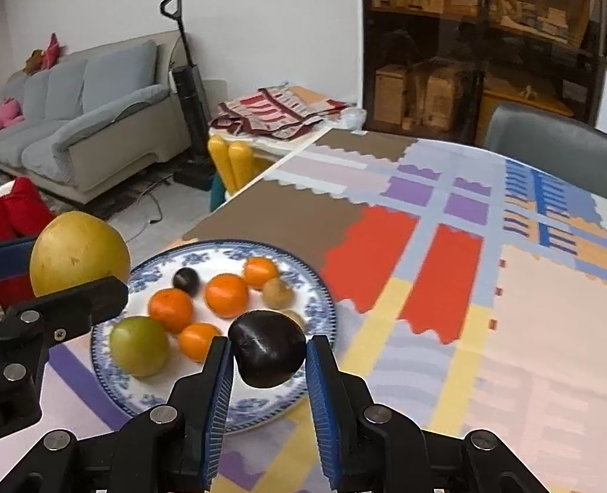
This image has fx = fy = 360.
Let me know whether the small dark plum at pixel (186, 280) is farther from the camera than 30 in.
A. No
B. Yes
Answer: A.
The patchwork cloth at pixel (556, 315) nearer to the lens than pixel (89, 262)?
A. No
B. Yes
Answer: A.
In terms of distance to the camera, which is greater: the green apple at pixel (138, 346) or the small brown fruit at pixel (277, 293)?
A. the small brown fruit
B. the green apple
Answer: A.
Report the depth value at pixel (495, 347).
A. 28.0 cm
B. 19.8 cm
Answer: A.
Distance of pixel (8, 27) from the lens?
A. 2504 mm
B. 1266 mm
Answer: A.
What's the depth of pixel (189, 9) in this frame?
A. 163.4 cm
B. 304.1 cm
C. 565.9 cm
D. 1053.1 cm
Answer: A.
